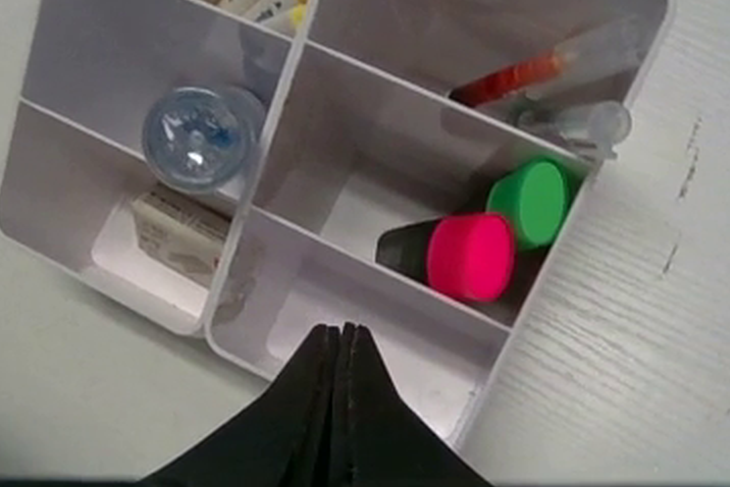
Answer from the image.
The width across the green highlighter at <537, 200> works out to 2.2 cm.
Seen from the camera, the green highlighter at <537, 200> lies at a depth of 23.1 cm.
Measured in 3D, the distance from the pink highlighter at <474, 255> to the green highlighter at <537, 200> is 2.4 cm.
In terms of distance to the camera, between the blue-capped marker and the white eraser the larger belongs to the white eraser.
